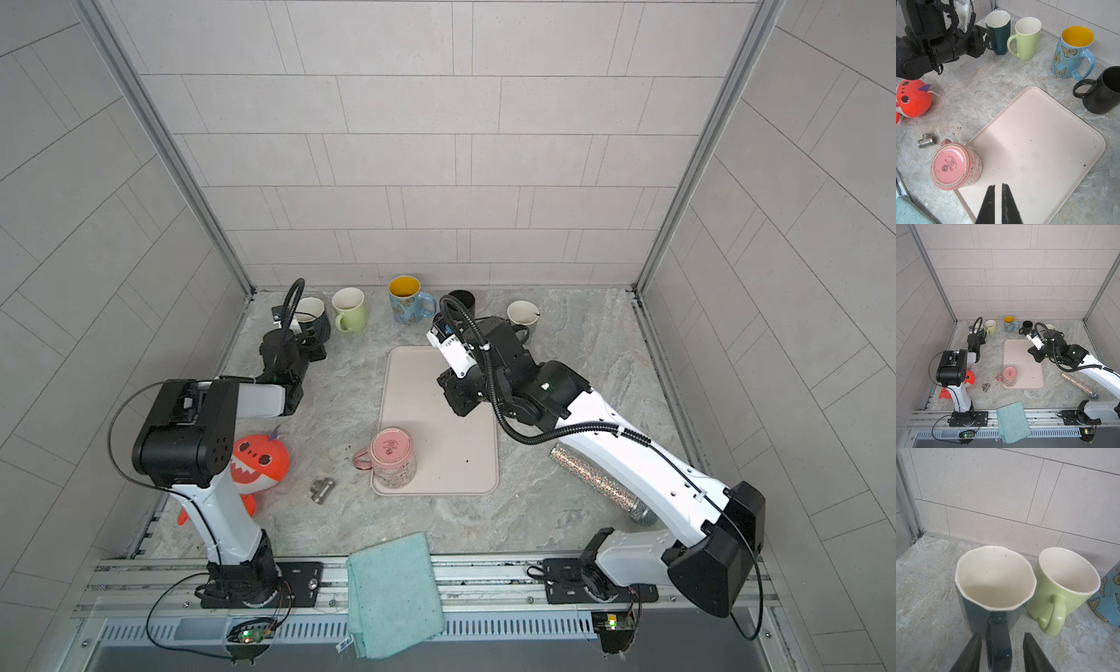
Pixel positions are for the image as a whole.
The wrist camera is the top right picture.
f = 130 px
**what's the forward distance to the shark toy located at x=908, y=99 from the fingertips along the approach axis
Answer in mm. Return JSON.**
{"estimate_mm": 298}

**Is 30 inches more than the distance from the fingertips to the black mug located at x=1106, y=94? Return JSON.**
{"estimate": true}

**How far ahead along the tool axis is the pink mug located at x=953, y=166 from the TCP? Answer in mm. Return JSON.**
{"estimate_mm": 125}

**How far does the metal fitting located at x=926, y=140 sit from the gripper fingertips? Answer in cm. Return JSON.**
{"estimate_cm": 35.7}

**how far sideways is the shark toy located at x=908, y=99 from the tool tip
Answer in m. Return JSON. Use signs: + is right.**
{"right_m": -0.258}

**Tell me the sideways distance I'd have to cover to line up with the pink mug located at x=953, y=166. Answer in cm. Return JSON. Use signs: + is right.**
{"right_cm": -8.6}

